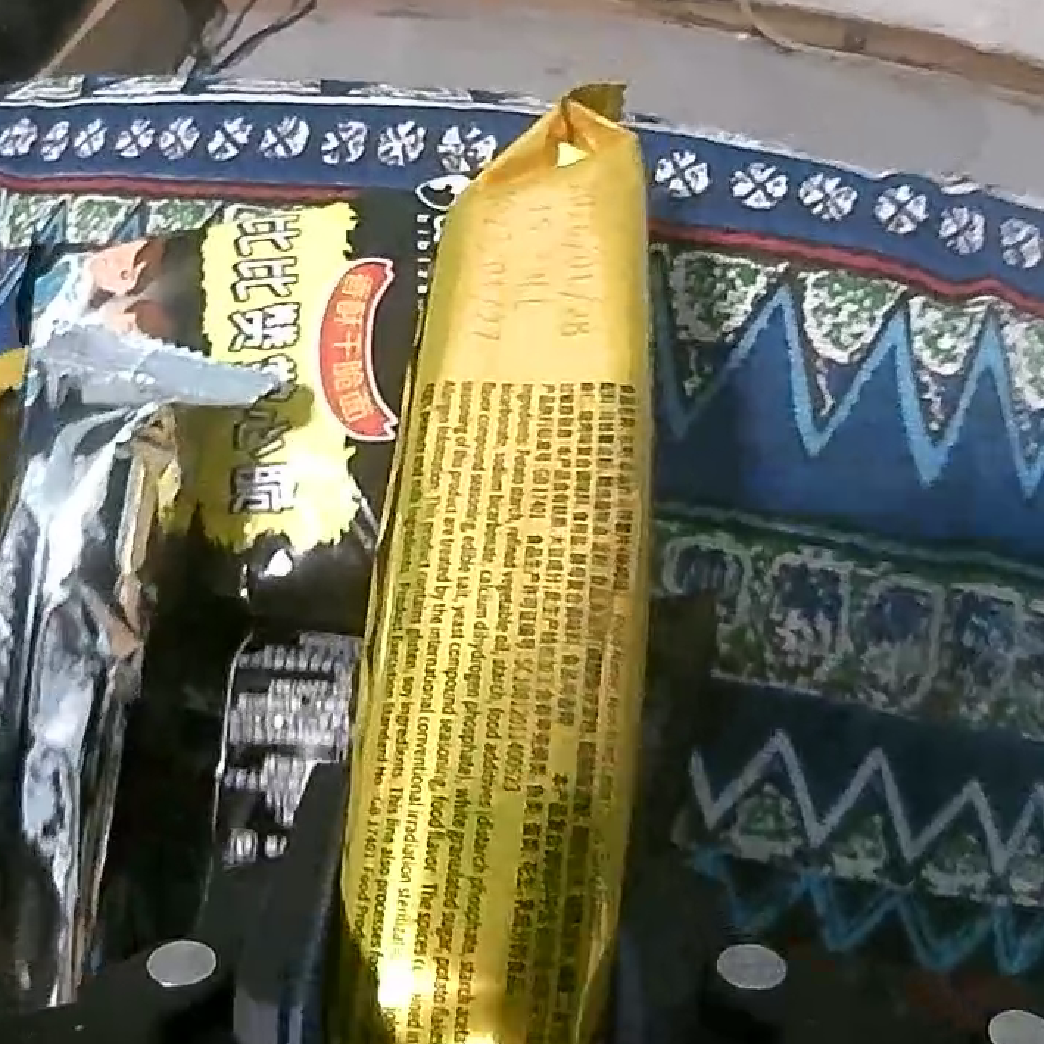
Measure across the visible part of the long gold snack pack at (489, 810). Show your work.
True size ≈ 3.0 cm
Edge pixels: (346, 796), (632, 825)
Size in pixels = √((632 - 346)² + (825 - 796)²) = 287 px
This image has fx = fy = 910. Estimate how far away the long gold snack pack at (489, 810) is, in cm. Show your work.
Distance from the camera = focal length × true size / size in pixels = 910 × 3.0 / 287 = 9.5 cm
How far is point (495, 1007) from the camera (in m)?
0.084
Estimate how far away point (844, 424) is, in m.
0.153
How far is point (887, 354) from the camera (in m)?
0.151
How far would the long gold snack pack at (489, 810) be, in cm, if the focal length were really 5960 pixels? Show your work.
Distance from the camera = focal length × true size / size in pixels = 5960 × 3.0 / 287 = 62.3 cm
